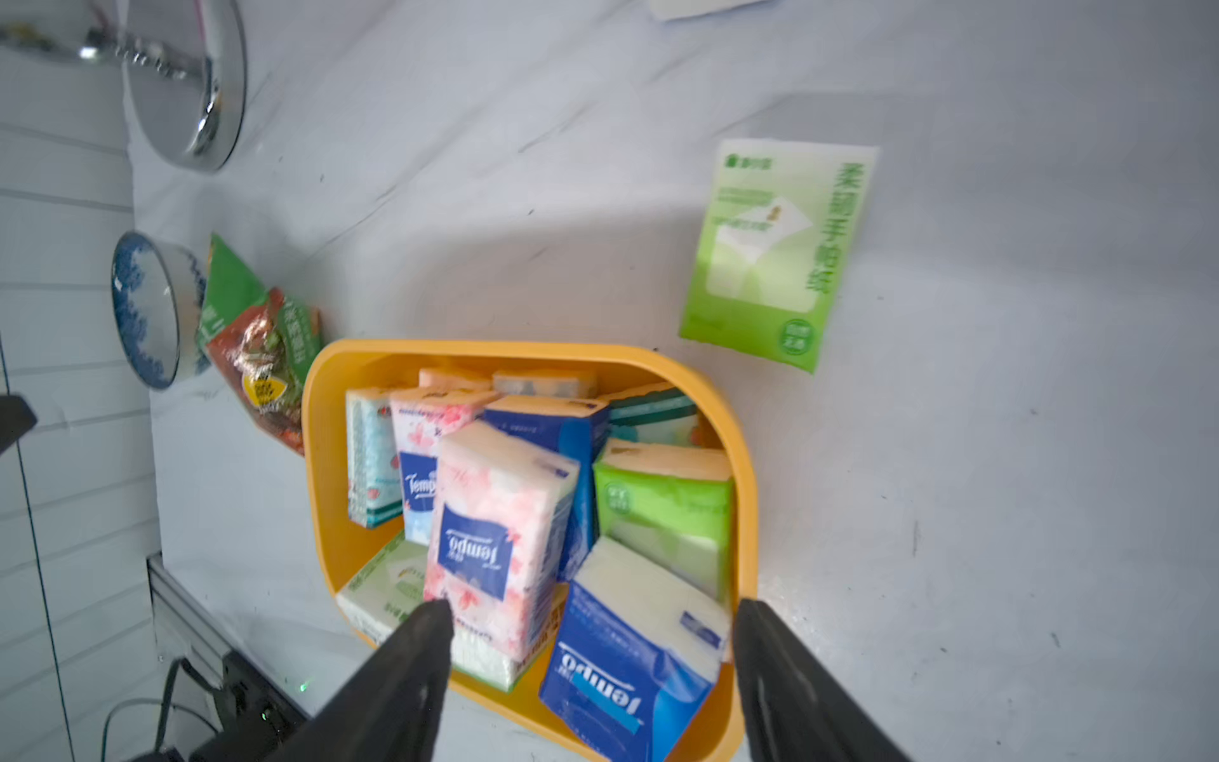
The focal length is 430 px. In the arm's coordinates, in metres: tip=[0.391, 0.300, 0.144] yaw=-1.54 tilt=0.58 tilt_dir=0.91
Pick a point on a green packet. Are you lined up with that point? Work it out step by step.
Green packet: pixel (789, 194)
Where the gripper would land: (677, 517)
Error right in the picture ~ 0.029 m
Error up in the picture ~ 0.106 m
Picture right, in the arm's axes = (cos(yaw), sin(yaw)) = (cos(-1.54), sin(-1.54)) = (0.031, -1.000)
Picture up, in the arm's axes = (-sin(yaw), cos(yaw)) = (1.000, 0.031)
Move = error right * picture right + error up * picture up = 0.029 * (0.031, -1.000) + 0.106 * (1.000, 0.031) = (0.107, -0.026) m
Goal = tip + move = (0.391, 0.300) + (0.107, -0.026) = (0.498, 0.274) m
Length of the move = sqrt(0.107**2 + (-0.026)**2) = 0.110 m
Lined up (within 0.02 m)? 0.110 >= 0.02, so no
